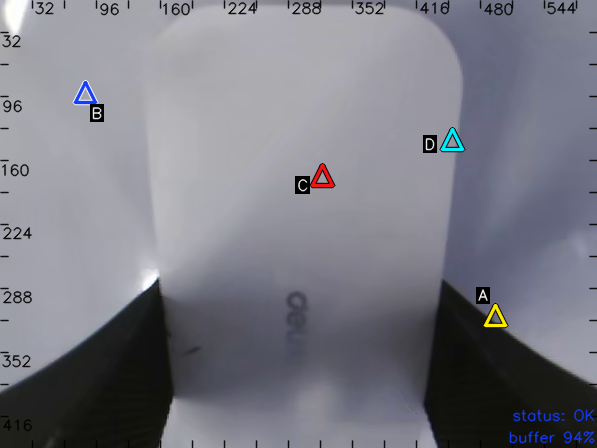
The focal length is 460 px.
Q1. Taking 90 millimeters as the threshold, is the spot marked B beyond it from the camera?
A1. yep

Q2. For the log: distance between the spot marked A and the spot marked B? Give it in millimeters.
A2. I'd say 127 millimeters.

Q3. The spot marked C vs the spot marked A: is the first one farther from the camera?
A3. nope

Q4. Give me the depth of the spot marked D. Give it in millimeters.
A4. Its depth is about 91 millimeters.

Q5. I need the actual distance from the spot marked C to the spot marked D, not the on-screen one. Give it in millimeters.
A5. Best guess: 27 millimeters.

